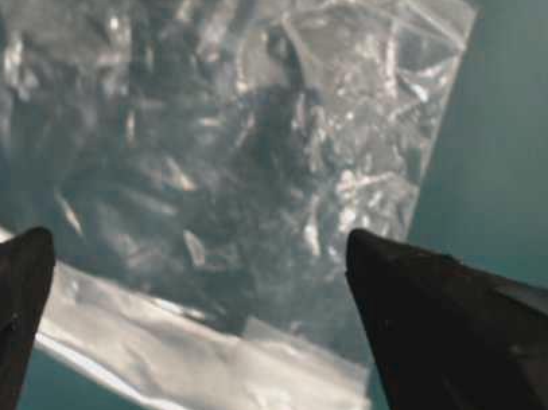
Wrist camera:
Prompt: So how far away from us is the surface at (492, 116) in this picture, in cm? A rough figure will do. Use a full sentence.
Response: The depth at the surface at (492, 116) is 38 centimeters.

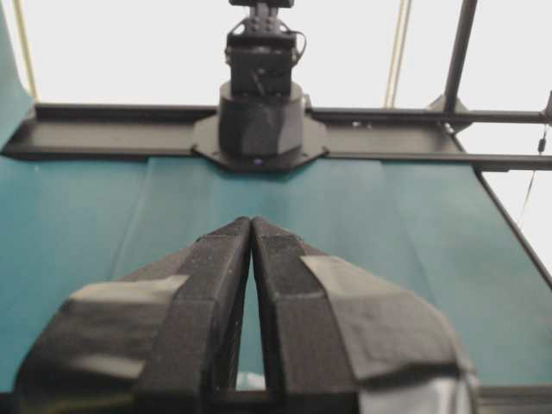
Prompt: So how far away from us is the surface at (450, 132) in this picture, in cm? A rough figure will do. Use a full sentence.
Response: The depth at the surface at (450, 132) is 90 centimeters.

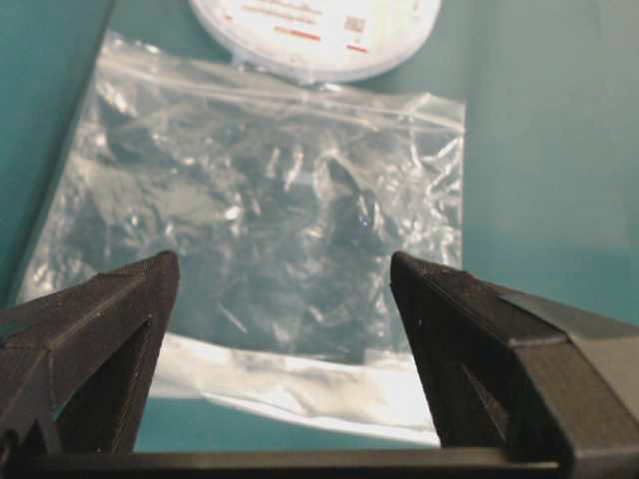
Prompt: So how far away from us is the surface at (345, 377) in this picture, in cm? A rough figure will do. Use a full sentence.
Response: The depth at the surface at (345, 377) is 33 centimeters.

